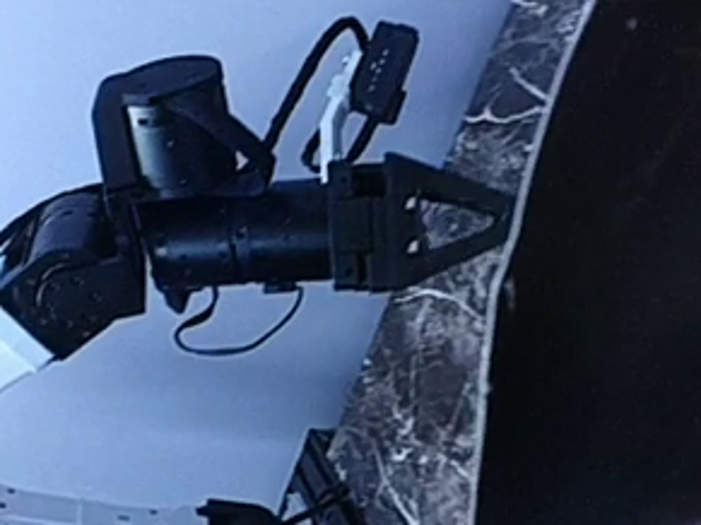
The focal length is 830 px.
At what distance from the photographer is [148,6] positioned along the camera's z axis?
68.1 centimetres

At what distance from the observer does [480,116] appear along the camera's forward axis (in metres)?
0.711

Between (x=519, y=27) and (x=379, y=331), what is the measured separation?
0.305m

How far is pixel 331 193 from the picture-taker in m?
0.404

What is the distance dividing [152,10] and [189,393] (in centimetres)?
35.8

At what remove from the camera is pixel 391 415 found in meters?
0.704

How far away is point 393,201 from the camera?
1.301 feet

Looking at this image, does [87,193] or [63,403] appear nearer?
[87,193]

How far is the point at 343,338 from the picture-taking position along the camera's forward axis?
81.5cm

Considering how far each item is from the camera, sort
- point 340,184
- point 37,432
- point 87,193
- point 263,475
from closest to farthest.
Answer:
1. point 340,184
2. point 87,193
3. point 37,432
4. point 263,475

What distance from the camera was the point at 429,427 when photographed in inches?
25.27

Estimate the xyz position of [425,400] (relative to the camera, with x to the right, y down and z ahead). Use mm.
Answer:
(60, 112, 658)

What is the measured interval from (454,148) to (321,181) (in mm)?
333

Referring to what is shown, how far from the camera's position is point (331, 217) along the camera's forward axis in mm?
405

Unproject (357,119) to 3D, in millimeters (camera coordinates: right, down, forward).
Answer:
(5, -120, 690)

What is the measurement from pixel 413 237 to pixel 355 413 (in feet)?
1.302

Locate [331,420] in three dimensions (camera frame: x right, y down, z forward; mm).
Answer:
(-21, 162, 841)

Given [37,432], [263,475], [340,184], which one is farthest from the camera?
[263,475]

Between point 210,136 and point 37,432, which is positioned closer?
point 210,136

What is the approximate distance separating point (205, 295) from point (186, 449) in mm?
163

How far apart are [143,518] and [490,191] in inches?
14.08

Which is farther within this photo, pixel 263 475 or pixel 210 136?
pixel 263 475

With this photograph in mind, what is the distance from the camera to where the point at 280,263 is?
435 mm
